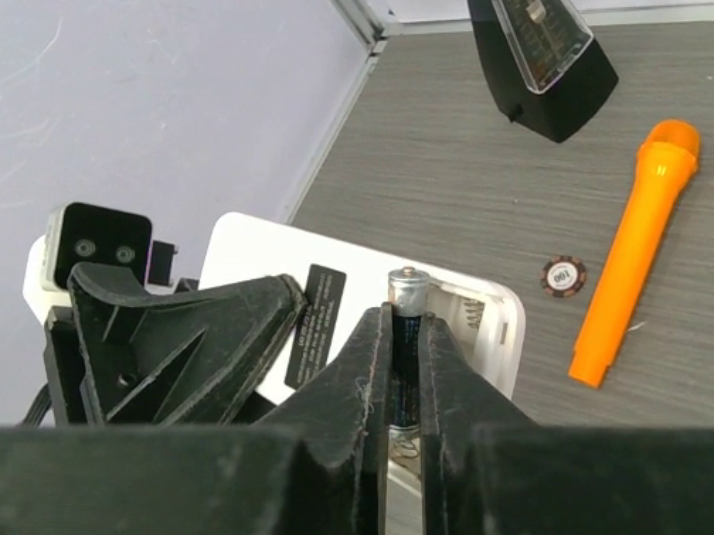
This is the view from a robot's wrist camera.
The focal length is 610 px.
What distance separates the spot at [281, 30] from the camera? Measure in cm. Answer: approx. 78.7cm
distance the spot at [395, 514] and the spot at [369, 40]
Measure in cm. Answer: approx. 64.8cm
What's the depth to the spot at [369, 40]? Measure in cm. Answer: approx. 88.0cm
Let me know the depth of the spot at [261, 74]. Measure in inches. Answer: approx. 30.7in
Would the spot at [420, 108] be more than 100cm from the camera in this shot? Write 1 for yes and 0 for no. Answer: 0
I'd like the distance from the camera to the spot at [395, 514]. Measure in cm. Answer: approx. 51.4cm
